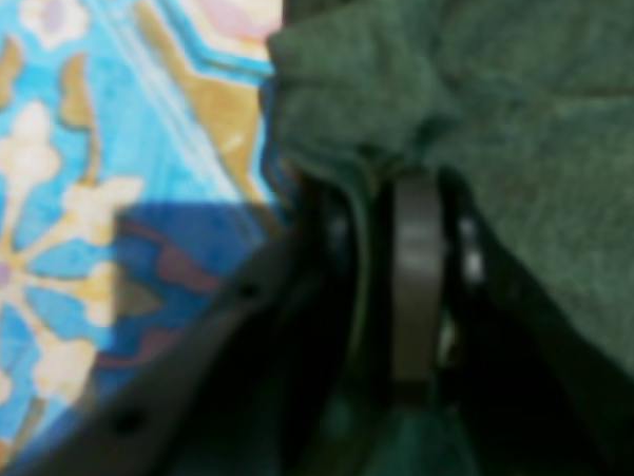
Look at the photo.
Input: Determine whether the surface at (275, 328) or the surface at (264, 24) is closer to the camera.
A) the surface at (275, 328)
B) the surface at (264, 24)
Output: A
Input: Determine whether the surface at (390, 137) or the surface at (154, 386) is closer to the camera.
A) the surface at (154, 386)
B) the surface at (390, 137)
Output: A
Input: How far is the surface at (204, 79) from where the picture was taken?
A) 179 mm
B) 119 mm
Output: B
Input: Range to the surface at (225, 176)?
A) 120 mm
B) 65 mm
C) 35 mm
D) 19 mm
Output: A
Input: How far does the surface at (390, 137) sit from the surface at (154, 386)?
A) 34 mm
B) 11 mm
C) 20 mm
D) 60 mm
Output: D
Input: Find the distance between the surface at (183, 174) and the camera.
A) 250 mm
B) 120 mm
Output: B
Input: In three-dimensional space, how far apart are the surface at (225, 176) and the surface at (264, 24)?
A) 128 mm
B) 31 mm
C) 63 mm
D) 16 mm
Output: B
